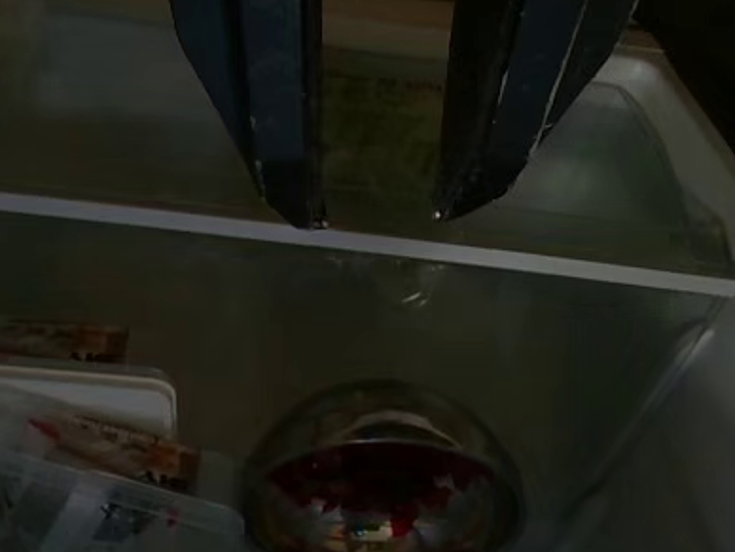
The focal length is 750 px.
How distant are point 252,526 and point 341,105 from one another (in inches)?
11.08

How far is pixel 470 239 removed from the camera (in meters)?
0.411

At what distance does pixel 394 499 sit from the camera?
0.491m

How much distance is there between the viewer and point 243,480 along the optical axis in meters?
0.426

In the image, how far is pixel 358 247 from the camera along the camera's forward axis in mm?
400

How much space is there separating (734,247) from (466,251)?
170 mm

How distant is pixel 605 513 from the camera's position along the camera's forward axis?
1.759 ft

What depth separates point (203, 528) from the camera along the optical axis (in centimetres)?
41.5

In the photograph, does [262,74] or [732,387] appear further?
[732,387]

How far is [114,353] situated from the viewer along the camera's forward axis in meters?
0.412

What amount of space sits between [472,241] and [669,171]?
19.0cm

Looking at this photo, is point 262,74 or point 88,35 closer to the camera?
point 262,74

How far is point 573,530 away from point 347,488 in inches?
7.50

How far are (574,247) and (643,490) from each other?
185 millimetres

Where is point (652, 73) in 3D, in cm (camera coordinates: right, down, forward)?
(20.9, -14.8, 57.2)

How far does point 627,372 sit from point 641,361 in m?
0.014

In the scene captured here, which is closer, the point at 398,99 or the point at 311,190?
the point at 311,190

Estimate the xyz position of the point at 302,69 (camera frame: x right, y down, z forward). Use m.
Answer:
(-0.007, -0.021, 0.077)

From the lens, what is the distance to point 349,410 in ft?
1.402

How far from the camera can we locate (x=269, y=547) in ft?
1.542

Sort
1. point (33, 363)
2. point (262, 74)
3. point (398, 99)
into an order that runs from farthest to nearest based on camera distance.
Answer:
point (398, 99) → point (33, 363) → point (262, 74)

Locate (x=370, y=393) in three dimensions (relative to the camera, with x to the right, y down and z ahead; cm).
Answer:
(0.1, 7.0, 43.8)

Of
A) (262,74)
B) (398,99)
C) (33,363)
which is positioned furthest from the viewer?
(398,99)
